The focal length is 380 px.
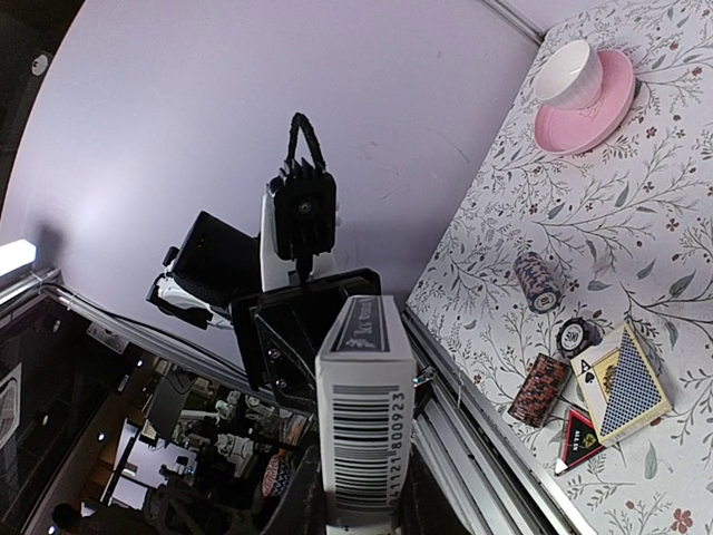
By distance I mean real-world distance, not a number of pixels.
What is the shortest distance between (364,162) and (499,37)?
43.6 centimetres

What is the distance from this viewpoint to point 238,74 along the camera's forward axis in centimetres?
64.5

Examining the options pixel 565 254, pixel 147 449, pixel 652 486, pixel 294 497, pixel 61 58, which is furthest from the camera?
pixel 147 449

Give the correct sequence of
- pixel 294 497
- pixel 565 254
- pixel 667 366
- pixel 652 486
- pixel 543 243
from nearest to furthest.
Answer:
pixel 294 497 < pixel 652 486 < pixel 667 366 < pixel 565 254 < pixel 543 243

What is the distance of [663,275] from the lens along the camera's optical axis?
27.1 cm

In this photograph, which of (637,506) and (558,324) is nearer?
(637,506)

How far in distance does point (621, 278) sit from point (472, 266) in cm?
28.7

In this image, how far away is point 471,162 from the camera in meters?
0.780

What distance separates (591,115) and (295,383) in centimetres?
51.8

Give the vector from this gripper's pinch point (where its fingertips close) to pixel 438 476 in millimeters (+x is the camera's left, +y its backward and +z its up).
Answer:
(-100, -331, -215)

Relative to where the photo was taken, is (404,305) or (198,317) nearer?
(198,317)

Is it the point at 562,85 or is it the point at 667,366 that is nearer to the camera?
the point at 667,366

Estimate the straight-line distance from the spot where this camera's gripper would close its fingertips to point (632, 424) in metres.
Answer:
0.256

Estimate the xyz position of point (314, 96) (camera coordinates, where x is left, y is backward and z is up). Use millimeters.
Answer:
(85, -687, 328)

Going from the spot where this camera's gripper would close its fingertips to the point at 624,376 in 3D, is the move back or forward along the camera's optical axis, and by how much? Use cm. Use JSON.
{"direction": "forward", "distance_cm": 15.7}

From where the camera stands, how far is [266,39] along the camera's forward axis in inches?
25.02

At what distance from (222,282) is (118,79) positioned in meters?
0.621

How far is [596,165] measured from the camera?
0.411 metres

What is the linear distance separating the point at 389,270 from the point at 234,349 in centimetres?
37.6

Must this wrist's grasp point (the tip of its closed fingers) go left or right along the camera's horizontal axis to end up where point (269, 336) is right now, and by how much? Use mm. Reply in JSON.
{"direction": "left", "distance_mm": 51}

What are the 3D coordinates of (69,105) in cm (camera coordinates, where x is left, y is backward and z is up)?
(60.0, -58.1, 33.2)

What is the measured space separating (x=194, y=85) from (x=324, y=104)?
262 mm

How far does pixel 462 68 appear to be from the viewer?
0.721 meters

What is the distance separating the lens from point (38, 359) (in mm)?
3177

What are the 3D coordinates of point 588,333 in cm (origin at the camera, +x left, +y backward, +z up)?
(-21.6, -30.8, -6.4)

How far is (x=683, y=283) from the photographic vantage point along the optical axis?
24.8 cm

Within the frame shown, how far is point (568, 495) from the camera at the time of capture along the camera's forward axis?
10.19 inches
